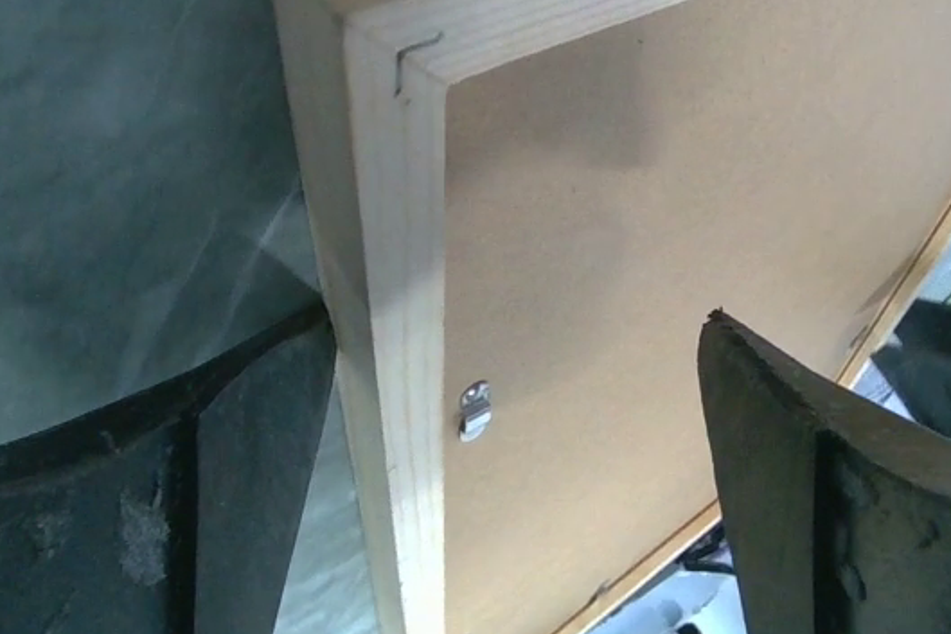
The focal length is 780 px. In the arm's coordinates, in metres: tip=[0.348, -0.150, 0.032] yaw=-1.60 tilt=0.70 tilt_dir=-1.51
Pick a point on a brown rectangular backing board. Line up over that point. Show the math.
Brown rectangular backing board: at (712, 158)
Where the gripper would land: (466, 274)
Offset right in the picture ≈ 0.074 m
Offset up in the picture ≈ -0.011 m (measured parallel to the ground, though from here the point appears above the landing spot)
Picture right, in the arm's axes = (cos(yaw), sin(yaw)) = (cos(-1.60), sin(-1.60)) = (-0.029, -1.000)
Picture up, in the arm's axes = (-sin(yaw), cos(yaw)) = (1.000, -0.029)
Move = offset right × picture right + offset up × picture up = 0.074 × (-0.029, -1.000) + (-0.011) × (1.000, -0.029) = (-0.013, -0.074) m
Target = tip + move = (0.348, -0.150) + (-0.013, -0.074) = (0.335, -0.224) m
Length of the move = √((-0.013)² + (-0.074)²) = 0.075 m
Lined up already (within 0.02 m)? 0.075 ≥ 0.02, so no
